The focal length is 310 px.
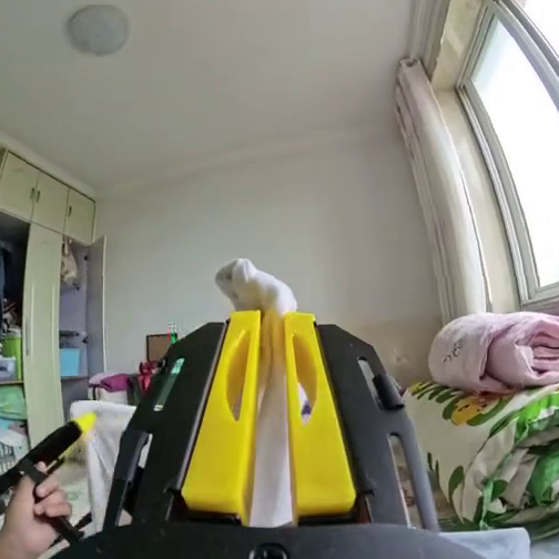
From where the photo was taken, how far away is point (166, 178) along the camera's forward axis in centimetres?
392.6

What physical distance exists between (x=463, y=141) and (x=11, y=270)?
4.775 metres

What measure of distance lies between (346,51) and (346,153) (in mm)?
1259

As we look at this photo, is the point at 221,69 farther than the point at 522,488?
Yes

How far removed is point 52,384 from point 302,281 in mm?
3074

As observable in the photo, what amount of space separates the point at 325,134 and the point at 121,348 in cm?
356.3

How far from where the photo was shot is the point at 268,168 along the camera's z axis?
3.679m

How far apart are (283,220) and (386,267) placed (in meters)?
1.225

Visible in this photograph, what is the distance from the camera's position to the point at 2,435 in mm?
1801

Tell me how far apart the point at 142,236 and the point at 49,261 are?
3.940ft

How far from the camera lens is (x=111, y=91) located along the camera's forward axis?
2.456 m

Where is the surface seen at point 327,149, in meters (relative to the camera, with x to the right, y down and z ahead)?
(0.569, -1.555, 3.596)

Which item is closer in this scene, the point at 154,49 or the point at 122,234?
the point at 154,49

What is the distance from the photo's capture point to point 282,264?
336.3cm

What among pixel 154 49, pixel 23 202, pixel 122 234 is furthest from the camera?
pixel 122 234

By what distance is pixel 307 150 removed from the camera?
3641mm

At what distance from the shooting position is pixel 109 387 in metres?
2.867

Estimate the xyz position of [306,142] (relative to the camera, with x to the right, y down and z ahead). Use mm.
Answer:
(328, -1665, 3667)

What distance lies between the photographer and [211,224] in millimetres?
3638

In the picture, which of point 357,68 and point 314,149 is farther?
point 314,149

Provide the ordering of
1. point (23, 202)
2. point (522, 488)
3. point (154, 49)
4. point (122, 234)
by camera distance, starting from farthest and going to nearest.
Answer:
point (122, 234) → point (23, 202) → point (154, 49) → point (522, 488)

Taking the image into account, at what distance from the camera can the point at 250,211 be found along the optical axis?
358.2cm

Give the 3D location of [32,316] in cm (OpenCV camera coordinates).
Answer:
(-273.0, 33.0, 283.7)
